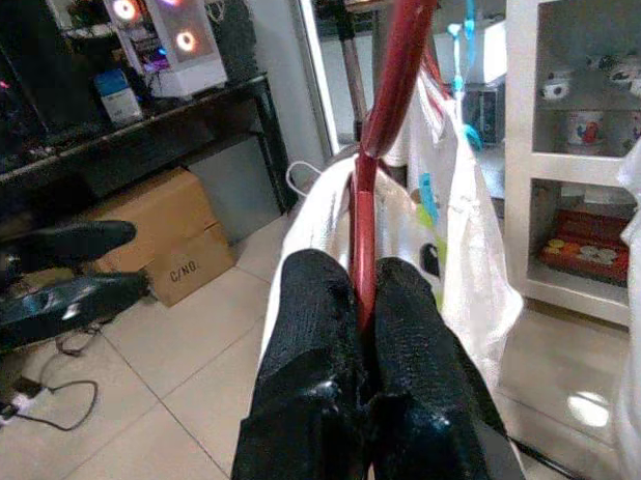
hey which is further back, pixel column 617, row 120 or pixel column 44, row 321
pixel column 617, row 120

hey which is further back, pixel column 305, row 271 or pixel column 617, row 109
pixel column 617, row 109

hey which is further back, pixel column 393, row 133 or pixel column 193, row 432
pixel column 193, row 432

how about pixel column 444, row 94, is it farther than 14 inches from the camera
yes

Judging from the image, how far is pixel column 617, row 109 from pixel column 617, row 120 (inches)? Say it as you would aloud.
one inch

